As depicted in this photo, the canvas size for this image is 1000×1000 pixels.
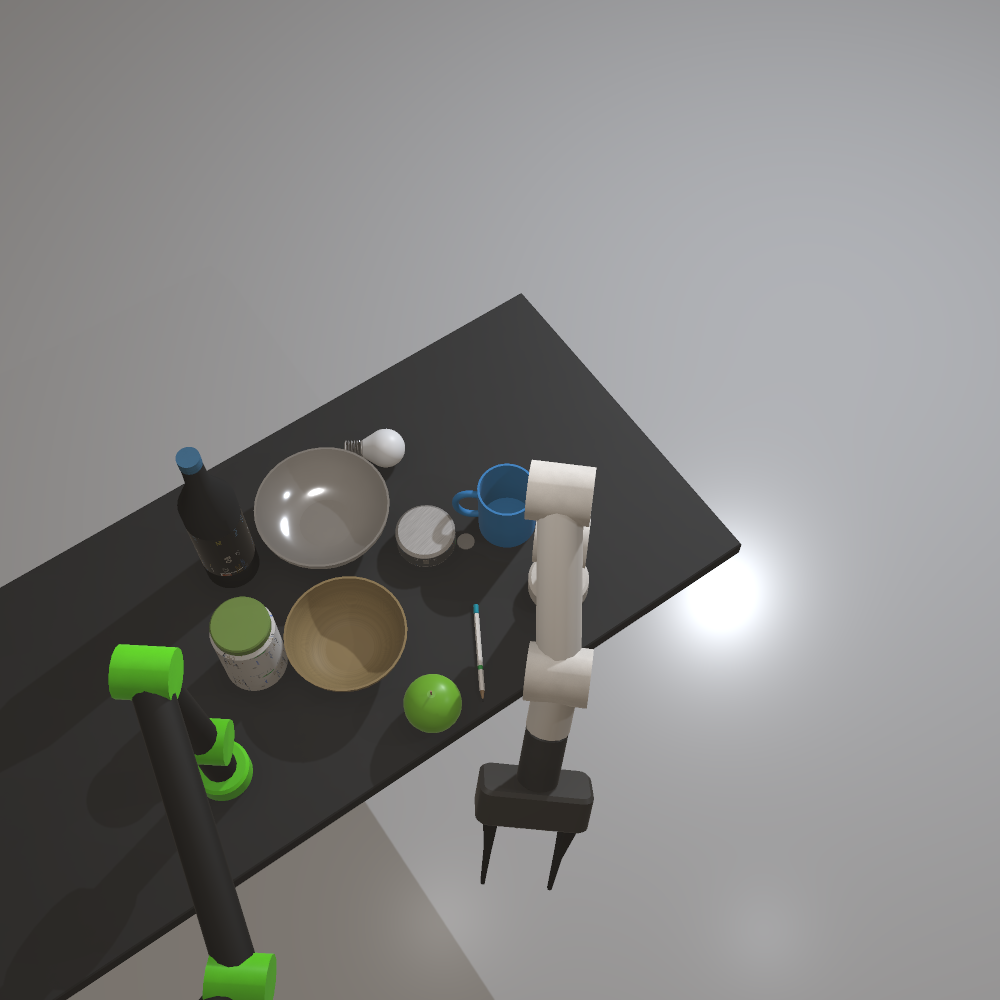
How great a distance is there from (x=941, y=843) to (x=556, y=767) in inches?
48.53

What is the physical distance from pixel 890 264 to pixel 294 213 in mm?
1388

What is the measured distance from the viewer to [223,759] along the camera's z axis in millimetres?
1592

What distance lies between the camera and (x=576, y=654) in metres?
1.418

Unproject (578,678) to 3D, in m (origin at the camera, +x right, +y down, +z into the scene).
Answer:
(0.083, 0.190, 1.404)

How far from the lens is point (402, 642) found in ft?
5.823

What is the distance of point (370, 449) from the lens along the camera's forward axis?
191.9 centimetres

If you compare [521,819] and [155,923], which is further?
[155,923]

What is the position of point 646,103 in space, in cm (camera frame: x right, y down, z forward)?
(36.3, -98.2, 327.2)

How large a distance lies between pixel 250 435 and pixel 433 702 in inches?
49.77

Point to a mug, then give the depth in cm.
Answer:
(501,498), 192.6 cm

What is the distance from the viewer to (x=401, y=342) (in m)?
2.934

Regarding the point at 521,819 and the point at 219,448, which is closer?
the point at 521,819

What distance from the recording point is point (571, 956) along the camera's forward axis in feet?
7.578

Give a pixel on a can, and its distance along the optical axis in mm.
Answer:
[425,535], 1863 mm

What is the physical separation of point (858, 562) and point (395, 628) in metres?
1.226

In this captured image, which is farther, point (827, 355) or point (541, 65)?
point (541, 65)

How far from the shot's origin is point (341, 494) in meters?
1.928

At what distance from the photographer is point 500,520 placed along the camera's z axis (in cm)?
182.1
